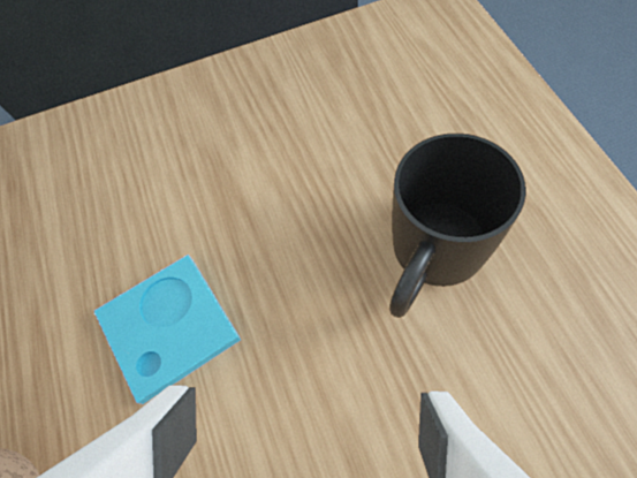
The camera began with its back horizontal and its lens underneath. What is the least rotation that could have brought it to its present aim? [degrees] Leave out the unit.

29

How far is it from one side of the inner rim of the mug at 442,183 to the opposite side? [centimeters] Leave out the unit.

7

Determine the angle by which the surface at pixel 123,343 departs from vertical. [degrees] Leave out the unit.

90

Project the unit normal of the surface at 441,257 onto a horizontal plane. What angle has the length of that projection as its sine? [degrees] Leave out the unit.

89

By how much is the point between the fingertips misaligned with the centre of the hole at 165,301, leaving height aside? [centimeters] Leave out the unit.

14

